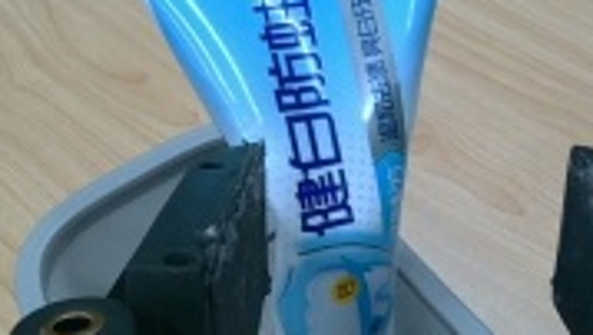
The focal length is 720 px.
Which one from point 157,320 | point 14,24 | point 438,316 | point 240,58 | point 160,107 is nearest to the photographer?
point 157,320

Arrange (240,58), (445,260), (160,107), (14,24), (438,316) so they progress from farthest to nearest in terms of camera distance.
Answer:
(14,24), (160,107), (445,260), (438,316), (240,58)

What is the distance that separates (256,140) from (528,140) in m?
0.228

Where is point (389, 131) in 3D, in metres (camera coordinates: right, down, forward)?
(0.016, -0.006, 0.125)

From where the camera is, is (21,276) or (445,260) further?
(445,260)

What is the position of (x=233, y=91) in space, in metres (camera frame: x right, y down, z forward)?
(-0.010, -0.013, 0.122)

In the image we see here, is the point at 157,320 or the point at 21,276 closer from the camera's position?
the point at 157,320

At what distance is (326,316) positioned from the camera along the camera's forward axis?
127mm

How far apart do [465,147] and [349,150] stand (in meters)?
0.210

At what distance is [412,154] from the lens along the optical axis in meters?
0.323

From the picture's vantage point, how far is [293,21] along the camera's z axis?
0.124m

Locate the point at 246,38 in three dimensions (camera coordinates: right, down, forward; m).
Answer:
(-0.008, -0.022, 0.123)

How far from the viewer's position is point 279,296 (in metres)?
0.127

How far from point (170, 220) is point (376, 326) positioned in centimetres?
6.2

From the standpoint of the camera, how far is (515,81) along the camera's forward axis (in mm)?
345

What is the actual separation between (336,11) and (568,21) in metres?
0.283

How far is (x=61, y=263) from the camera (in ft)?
0.578

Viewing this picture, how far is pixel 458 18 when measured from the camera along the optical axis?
377mm

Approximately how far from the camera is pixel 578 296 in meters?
0.095

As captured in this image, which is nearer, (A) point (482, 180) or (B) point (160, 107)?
(A) point (482, 180)

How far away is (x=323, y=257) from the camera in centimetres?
12.4

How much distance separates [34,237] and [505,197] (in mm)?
199

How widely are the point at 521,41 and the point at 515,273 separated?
5.42 inches
